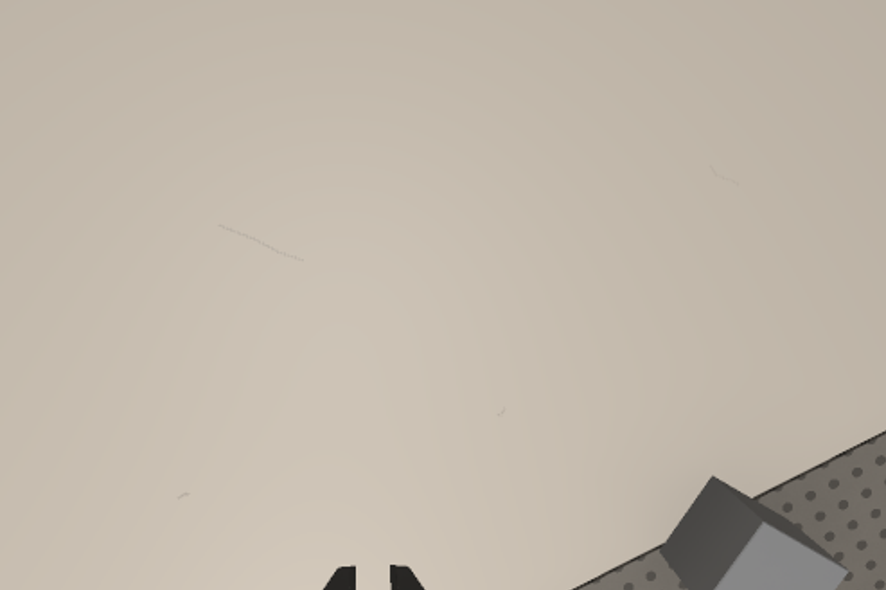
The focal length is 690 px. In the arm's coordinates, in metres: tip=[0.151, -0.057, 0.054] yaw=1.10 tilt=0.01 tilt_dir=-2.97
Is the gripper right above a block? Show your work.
Block: pixel (752, 565)
Going straight down, the gripper lands at: (373, 487)
Error right in the picture ~ 0.104 m
Error up in the picture ~ -0.010 m
Picture right, in the arm's axes = (cos(yaw), sin(yaw)) = (cos(1.10), sin(1.10)) = (0.454, 0.891)
Picture up, in the arm's axes = (-sin(yaw), cos(yaw)) = (-0.891, 0.454)
Move = error right * picture right + error up * picture up = 0.104 * (0.454, 0.891) + (-0.010) * (-0.891, 0.454) = (0.056, 0.088) m
Goal = tip + move = (0.151, -0.057) + (0.056, 0.088) = (0.207, 0.031) m
Length of the move = sqrt(0.056**2 + 0.088**2) = 0.104 m
Lined up (within 0.02 m)? 0.104 >= 0.02, so no
